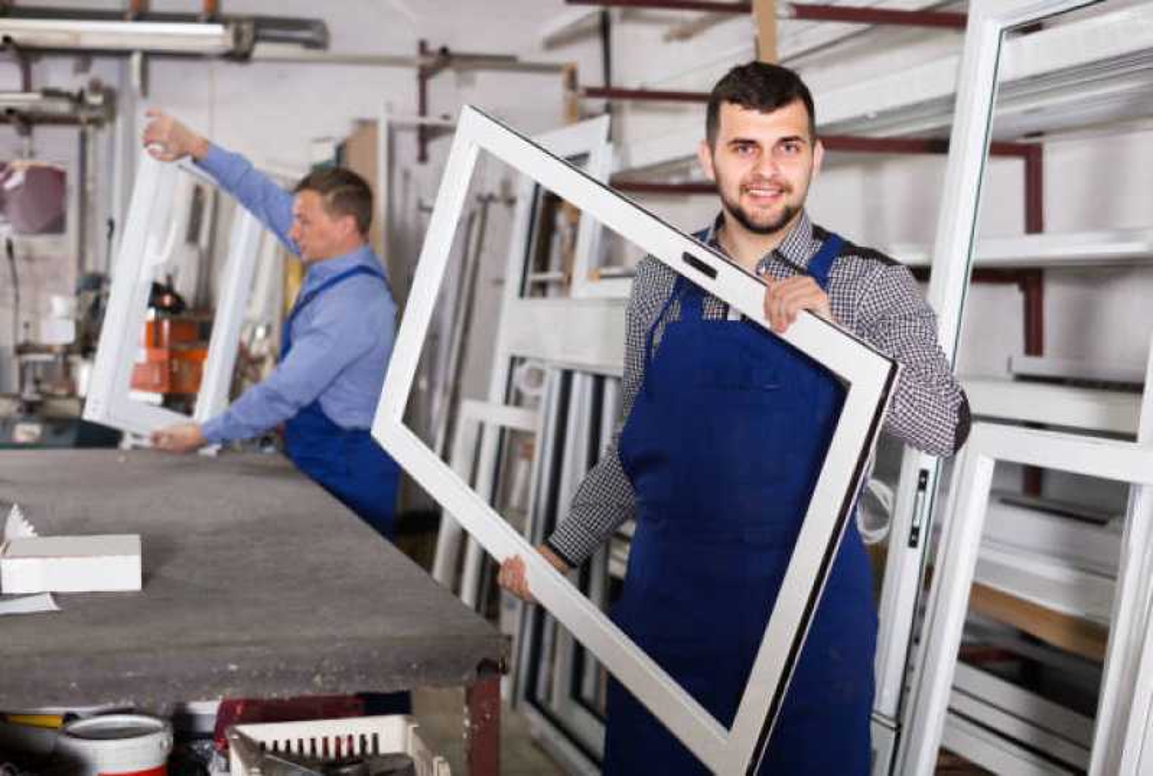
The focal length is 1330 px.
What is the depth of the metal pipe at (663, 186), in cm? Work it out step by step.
Edges: (611, 186), (716, 189)
Real size ≈ 32.5 cm
Size in pixels = sqrt((716 - 611)^2 + (189 - 186)^2) = 105 px
Depth = focal length * real size / size in pixels = 1330 * 32.5 / 105 = 411.7 cm
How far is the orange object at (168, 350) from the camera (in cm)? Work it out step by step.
Edges: (167, 314), (167, 395)
Real size ≈ 26.3 cm
Size in pixels = 395 - 314 = 81 px
Depth = focal length * real size / size in pixels = 1330 * 26.3 / 81 = 431.8 cm
